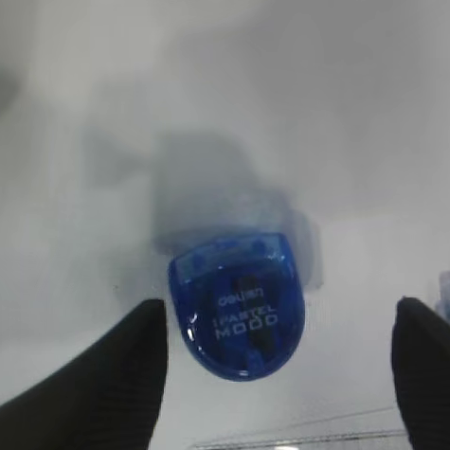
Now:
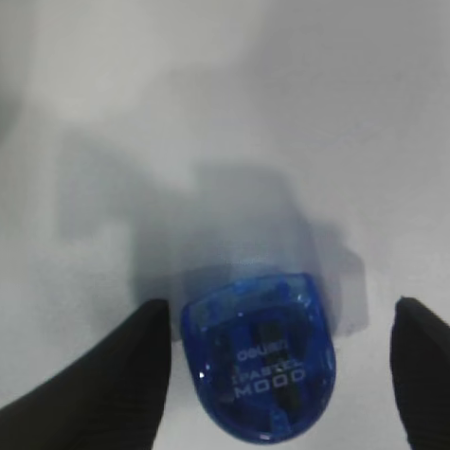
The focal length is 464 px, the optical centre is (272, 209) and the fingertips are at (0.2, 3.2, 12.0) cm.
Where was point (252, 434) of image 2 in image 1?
[231, 371]
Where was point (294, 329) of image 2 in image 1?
[269, 282]
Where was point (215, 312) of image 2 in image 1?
[198, 265]
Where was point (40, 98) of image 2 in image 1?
[38, 75]
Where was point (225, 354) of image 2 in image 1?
[208, 300]
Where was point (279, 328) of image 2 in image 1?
[255, 279]
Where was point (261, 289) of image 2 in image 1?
[239, 246]
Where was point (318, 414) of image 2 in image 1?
[289, 354]
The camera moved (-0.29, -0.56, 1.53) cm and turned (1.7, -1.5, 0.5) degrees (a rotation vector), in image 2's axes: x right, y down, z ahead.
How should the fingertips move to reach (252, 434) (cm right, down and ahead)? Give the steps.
In image 1: (231, 371)
Lens distortion: small
Without the rotation = (231, 371) rotated by (-1.7, 1.5, -0.5) degrees = (244, 387)
Disparity in y = 387 - 434 = -47 px
Pixels from centre = 387 - 209 = 178 px
Depth = (focal length · move down - pixels from centre · move ahead) / disparity = (464 · (-0.56) - 178 · 1.53) / (-47) = (-259.84 - 272.34) / (-47) = -532.18 / (-47) = 11.3 cm
Right of the camera = (x - centre x) · depth / focal length = (252 - 272) · 11.3 / 464 = -0.5 cm
Down from the camera = (y - centre y) · depth / focal length = (434 - 209) · 11.3 / 464 = 5.5 cm
From the fingertips = (right, down, depth) - fingertips = (-0.5, 5.5, 11.3) - (0.2, 3.2, 12.0) = (-0.7, 2.3, -0.7) cm
Would closing now pinch that exact spot? no
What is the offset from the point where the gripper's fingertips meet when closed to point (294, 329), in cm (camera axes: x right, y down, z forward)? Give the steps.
In image 1: (269, 282)
Lens distortion: small
Without the rotation = (269, 282) rotated by (-1.7, 1.5, -0.5) degrees = (282, 296)
Disparity in y = 296 - 329 = -33 px
Pixels from centre = 296 - 209 = 87 px
Depth = (focal length · move down - pixels from centre · move ahead) / disparity = (464 · (-0.56) - 87 · 1.53) / (-33) = (-259.84 - 133.11) / (-33) = -392.95 / (-33) = 11.9 cm
Right of the camera = (x - centre x) · depth / focal length = (294 - 272) · 11.9 / 464 = 0.6 cm
Down from the camera = (y - centre y) · depth / focal length = (329 - 209) · 11.9 / 464 = 3.1 cm
From the fingertips = (right, down, depth) - fingertips = (0.6, 3.1, 11.9) - (0.2, 3.2, 12.0) = (0.4, -0.1, -0.1) cm
Would closing now pinch that exact spot? yes
